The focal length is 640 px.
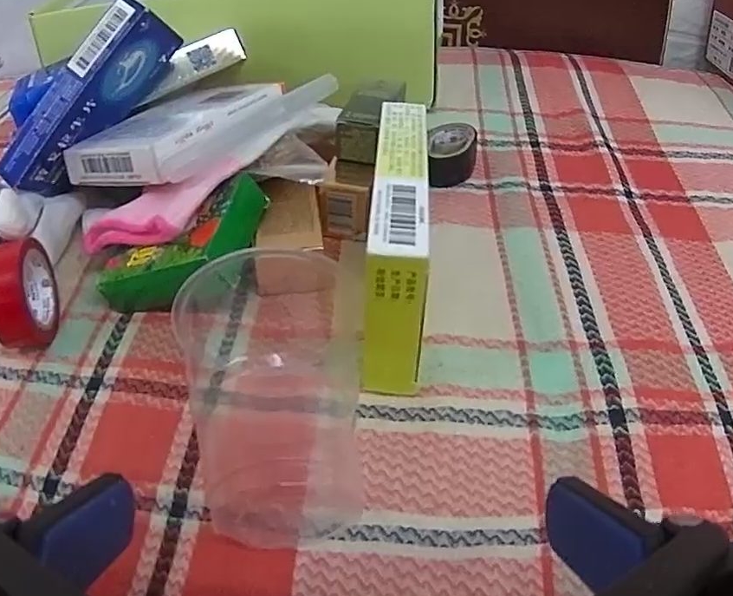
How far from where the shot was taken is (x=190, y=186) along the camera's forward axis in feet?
0.903

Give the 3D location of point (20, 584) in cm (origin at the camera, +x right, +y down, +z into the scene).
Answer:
(-4.2, 3.5, 6.5)

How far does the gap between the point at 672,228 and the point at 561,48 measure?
27.6 centimetres

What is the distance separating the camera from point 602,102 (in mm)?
438

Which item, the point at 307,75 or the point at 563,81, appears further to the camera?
the point at 563,81

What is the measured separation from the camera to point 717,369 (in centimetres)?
25.2

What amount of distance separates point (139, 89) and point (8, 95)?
0.277 metres

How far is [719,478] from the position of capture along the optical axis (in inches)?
8.23

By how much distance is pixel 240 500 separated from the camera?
0.183 meters

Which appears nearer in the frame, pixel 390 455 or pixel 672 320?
pixel 390 455

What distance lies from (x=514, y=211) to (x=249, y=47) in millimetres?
201

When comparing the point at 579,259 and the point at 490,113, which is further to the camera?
the point at 490,113

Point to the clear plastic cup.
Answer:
(273,404)

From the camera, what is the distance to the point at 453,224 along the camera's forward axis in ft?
1.087

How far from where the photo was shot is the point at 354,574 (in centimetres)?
18.6

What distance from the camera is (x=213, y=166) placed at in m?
0.283

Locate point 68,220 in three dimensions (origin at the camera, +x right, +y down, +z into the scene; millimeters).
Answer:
(-153, -41, 305)

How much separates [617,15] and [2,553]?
1.934 feet
